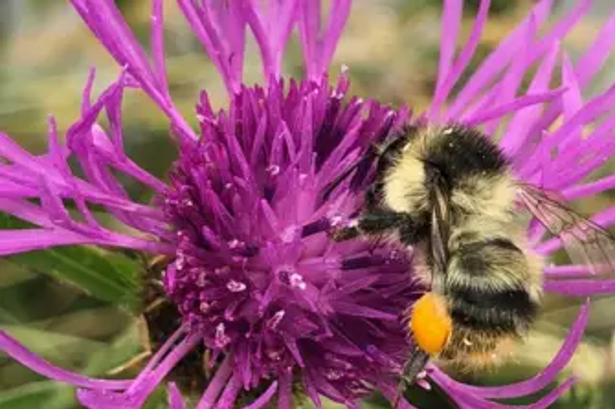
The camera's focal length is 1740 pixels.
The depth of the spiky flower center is 3.9 inches.
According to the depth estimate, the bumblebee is 3.7 inches from the camera.
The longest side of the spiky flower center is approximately 0.7 inches.
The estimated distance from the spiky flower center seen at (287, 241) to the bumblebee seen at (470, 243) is 0.4 inches.
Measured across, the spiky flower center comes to 0.5 inches.
